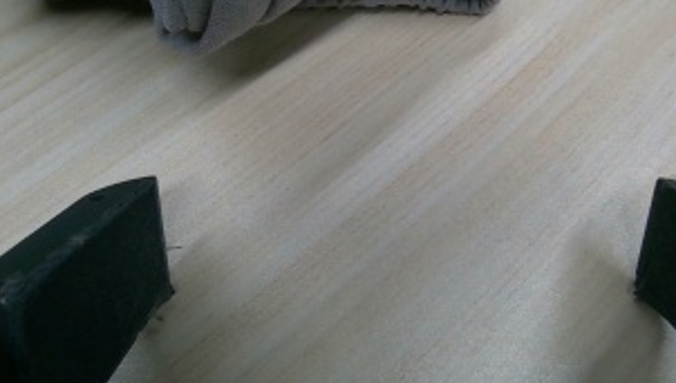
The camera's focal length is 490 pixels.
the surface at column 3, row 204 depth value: 0.11 meters.
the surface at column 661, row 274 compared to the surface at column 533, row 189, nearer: The surface at column 661, row 274.
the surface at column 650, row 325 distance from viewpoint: 0.09 meters.
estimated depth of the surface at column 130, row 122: 0.12 meters.
